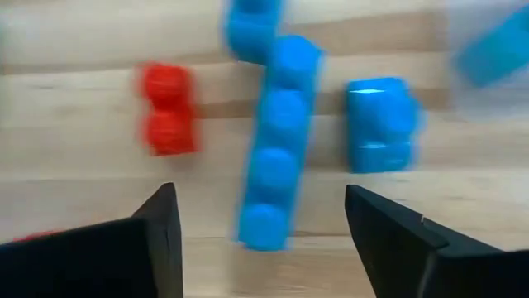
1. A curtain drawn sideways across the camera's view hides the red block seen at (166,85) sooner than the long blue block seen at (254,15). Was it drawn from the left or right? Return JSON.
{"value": "left"}
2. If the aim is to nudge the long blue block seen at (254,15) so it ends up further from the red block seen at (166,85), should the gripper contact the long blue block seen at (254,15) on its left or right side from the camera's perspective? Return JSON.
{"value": "left"}
